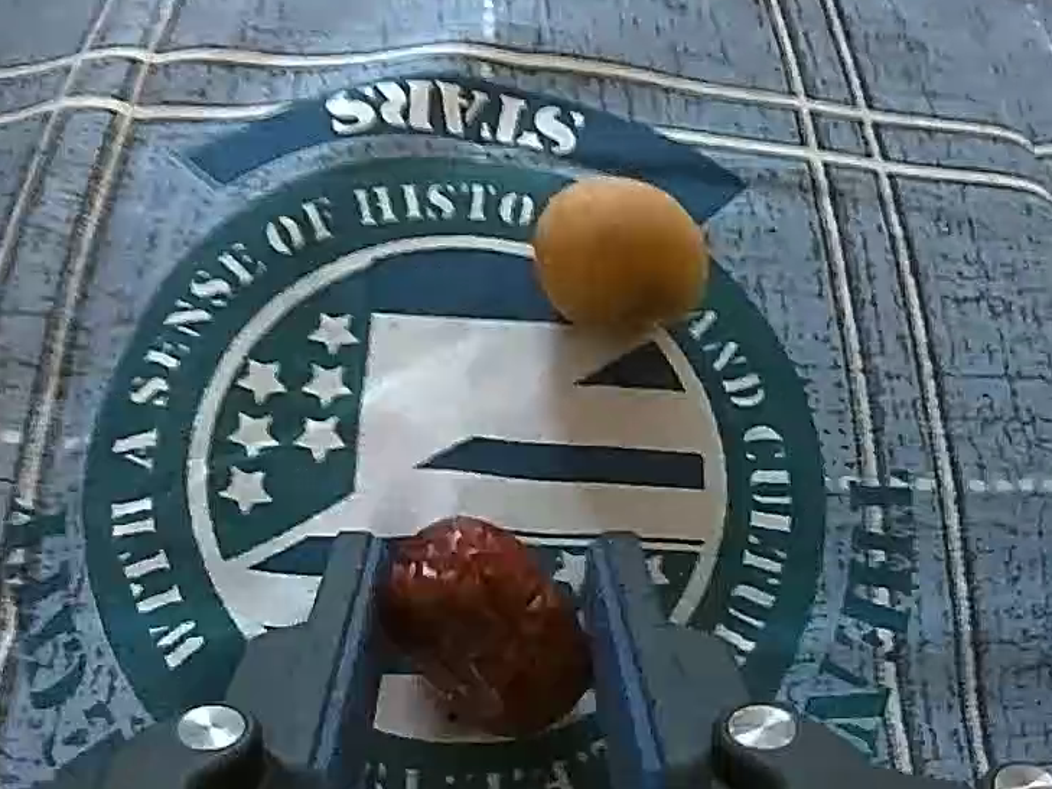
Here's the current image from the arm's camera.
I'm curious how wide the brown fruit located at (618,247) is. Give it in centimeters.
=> 2.8
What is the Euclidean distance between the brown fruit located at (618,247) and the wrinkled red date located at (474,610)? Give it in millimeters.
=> 60
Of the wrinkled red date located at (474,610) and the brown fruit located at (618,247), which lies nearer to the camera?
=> wrinkled red date
